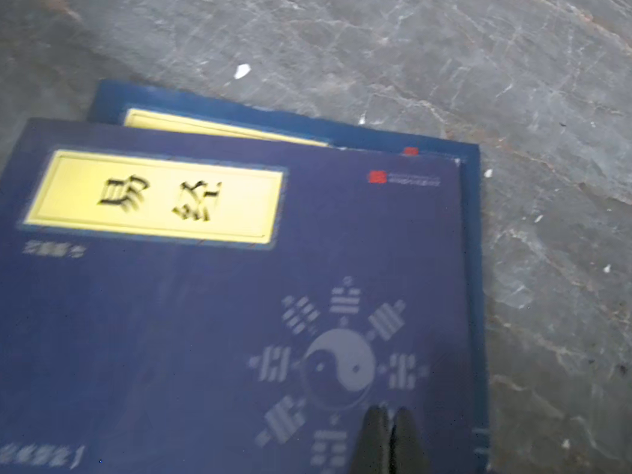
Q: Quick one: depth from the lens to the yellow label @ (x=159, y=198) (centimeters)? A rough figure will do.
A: I'd say 18 centimeters.
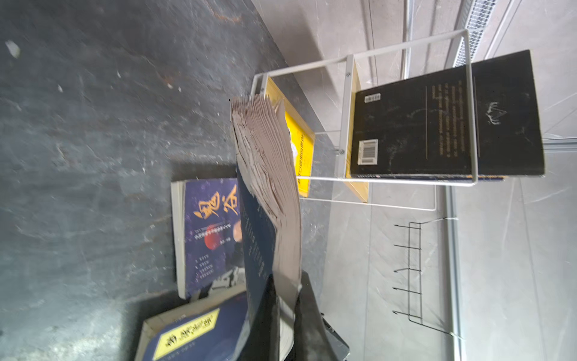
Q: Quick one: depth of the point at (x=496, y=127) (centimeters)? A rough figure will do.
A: I'd say 24 centimeters.
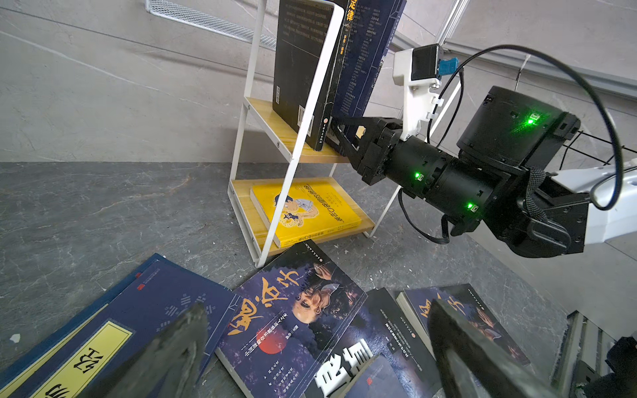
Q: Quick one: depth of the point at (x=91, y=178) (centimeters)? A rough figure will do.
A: I'd say 41 centimeters.
